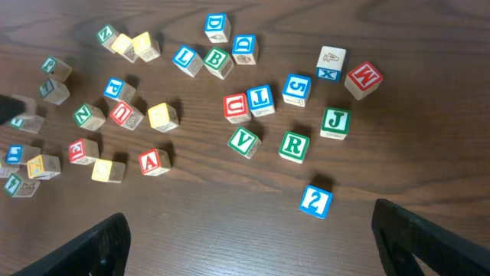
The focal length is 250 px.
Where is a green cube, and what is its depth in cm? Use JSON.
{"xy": [335, 122], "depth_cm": 29.3}
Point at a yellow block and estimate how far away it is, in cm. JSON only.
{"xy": [102, 165], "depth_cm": 36.1}
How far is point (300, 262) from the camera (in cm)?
29.6
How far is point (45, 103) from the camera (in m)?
0.461
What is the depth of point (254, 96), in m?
0.326
